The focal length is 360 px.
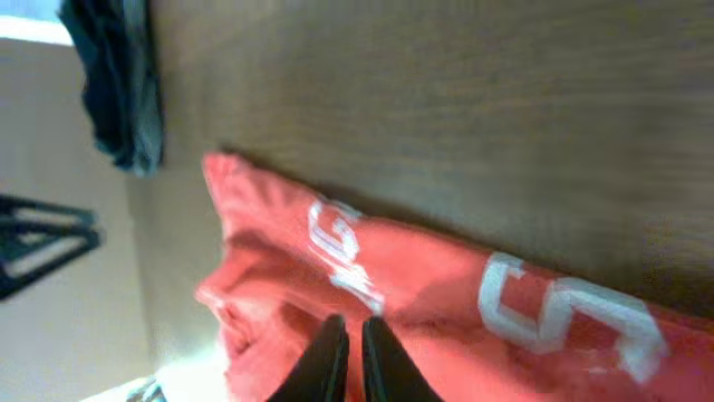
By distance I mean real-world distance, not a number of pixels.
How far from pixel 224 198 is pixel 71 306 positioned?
2.603 feet

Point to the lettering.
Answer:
(558,313)

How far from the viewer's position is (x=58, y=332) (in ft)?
2.647

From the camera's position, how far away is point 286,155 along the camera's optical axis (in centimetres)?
24.4

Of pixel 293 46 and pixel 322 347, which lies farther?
pixel 293 46

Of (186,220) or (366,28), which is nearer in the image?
(366,28)

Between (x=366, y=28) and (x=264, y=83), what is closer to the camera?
(x=366, y=28)

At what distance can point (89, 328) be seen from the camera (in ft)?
2.775

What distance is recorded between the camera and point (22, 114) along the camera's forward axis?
2.414ft

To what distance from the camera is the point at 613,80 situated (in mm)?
98

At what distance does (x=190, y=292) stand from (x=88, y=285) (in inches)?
20.03

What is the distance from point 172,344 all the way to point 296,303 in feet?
1.973

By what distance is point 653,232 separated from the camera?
9.6cm

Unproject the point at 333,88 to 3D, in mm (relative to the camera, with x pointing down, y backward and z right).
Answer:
(-60, -194, -11)

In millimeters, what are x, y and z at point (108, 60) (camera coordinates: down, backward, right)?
(-179, -461, -315)

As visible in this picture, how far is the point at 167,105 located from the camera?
1.511 feet

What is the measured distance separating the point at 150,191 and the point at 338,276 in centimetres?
56.9

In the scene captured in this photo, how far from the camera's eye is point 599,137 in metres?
0.103
